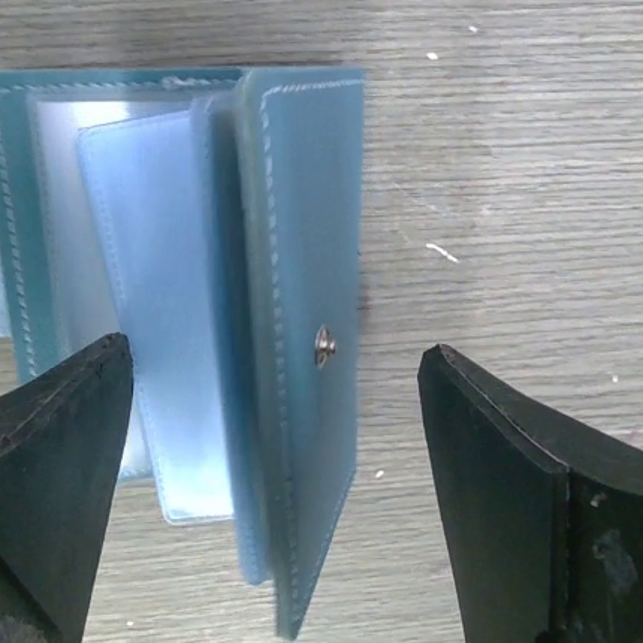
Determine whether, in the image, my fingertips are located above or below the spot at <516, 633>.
above

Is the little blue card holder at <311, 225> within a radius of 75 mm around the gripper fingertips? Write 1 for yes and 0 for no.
1

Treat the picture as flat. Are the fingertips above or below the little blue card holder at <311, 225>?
below

